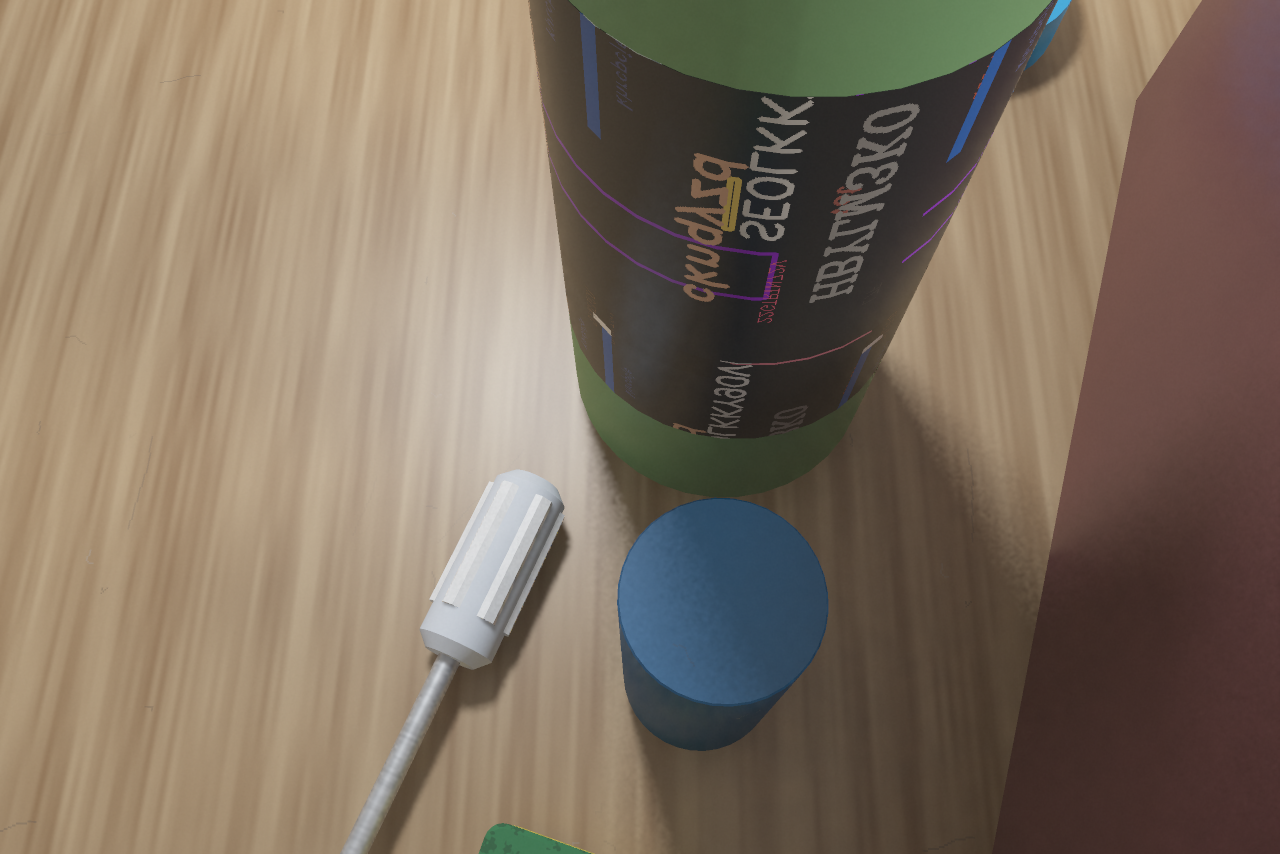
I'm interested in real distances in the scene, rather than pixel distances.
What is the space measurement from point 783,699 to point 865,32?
168 mm

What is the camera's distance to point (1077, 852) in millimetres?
187

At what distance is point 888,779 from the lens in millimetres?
238

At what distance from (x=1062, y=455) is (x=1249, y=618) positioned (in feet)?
0.39

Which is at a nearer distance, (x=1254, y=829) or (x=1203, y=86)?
(x=1254, y=829)

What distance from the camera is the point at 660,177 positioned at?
14.7cm

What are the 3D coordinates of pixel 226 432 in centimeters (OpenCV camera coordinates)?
(-10.7, 0.1, 27.0)

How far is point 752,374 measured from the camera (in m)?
0.20

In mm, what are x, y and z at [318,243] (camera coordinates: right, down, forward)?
(-90, -51, 292)

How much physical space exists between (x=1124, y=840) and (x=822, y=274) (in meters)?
0.10

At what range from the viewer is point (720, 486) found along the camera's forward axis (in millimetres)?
256

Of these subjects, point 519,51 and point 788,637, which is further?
point 519,51

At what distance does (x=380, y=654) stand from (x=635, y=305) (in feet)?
0.38

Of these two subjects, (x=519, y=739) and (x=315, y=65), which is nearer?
(x=519, y=739)

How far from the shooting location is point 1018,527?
261 millimetres

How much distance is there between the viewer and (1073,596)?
0.23 meters

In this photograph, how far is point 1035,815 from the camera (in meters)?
0.21

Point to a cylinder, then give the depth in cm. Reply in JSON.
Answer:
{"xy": [717, 619], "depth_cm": 17.4}
